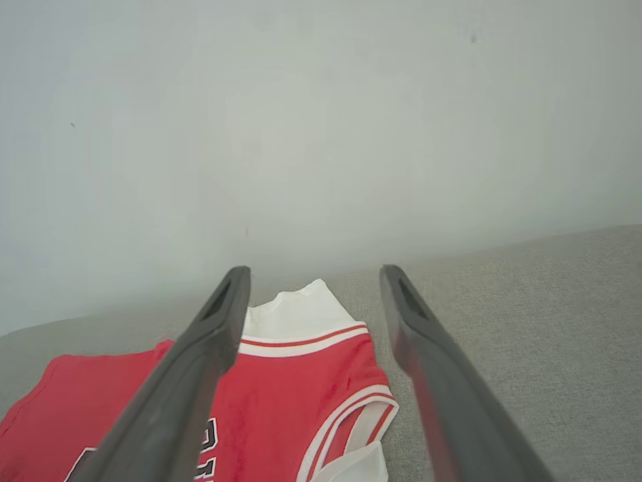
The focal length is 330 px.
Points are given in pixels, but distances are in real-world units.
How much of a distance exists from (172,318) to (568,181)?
57.0cm

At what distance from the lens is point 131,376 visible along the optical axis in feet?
1.134

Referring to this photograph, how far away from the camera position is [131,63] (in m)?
0.421

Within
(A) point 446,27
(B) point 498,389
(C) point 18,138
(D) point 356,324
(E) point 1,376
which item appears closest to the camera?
(B) point 498,389

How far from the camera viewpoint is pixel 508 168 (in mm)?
447

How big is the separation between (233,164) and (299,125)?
4.67 inches

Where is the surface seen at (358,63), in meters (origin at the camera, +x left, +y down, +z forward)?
(-0.045, -0.216, 0.395)

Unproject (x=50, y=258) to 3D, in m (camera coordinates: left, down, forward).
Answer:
(0.535, 0.034, 0.640)

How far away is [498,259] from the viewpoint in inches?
13.92

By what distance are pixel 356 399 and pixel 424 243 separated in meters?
0.339

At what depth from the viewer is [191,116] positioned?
45.3 centimetres

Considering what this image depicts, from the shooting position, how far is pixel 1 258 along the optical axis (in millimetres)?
655

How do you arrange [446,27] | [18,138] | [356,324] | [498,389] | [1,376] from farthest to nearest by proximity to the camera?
[18,138] > [1,376] > [446,27] > [356,324] > [498,389]

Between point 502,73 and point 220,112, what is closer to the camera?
point 502,73

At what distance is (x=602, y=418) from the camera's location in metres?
0.201

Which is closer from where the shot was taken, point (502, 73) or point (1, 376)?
point (502, 73)

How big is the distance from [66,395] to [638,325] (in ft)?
1.786

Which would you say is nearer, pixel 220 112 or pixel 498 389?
pixel 498 389

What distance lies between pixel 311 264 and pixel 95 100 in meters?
0.403

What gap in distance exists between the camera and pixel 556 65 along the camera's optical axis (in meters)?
0.372

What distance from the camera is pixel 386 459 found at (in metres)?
0.216

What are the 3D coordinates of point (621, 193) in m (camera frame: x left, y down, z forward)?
(-0.429, -0.067, 0.449)

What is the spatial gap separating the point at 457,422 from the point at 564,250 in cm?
36.9
